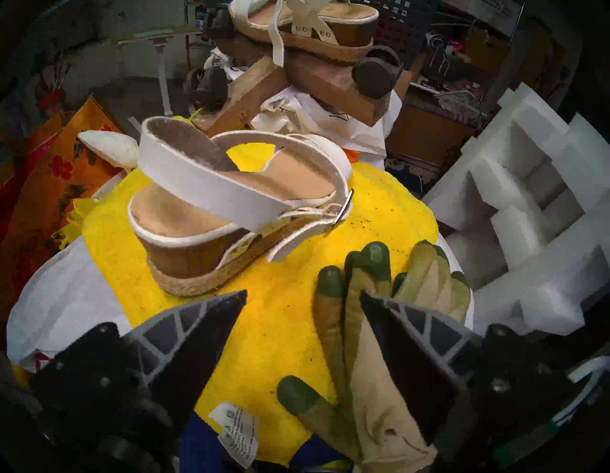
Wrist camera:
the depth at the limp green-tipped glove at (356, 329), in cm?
16 centimetres
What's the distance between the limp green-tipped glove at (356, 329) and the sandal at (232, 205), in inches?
5 inches
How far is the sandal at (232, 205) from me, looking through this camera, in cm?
10 centimetres
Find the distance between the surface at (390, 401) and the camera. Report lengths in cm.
14 centimetres
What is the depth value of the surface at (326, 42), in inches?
10 inches
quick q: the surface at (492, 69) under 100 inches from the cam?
Yes
